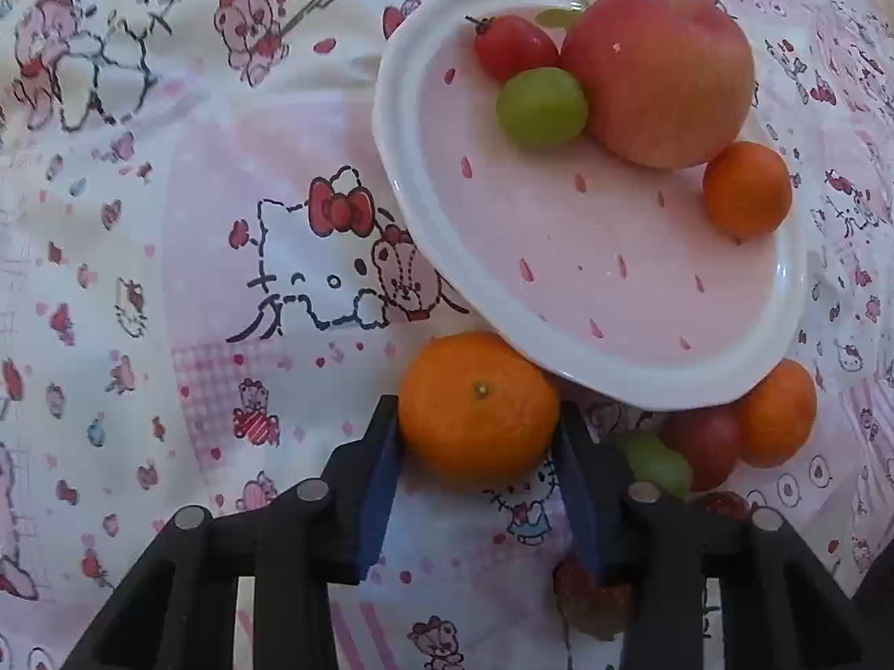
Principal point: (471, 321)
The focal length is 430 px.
Question: how far is the green grape from the camera along each axis (x forward, y right, z up)? give three numbers in cm.
Answer: (13.6, 2.3, 6.8)

Question: Give me the signed offset of the mandarin from the camera along each of the axes x forward, y right, z up, in cm.
Answer: (9.9, 0.0, -2.5)

Question: Find the apple in the camera frame (x forward, y right, z up) and report its coordinates in cm.
Answer: (11.9, 6.1, 7.7)

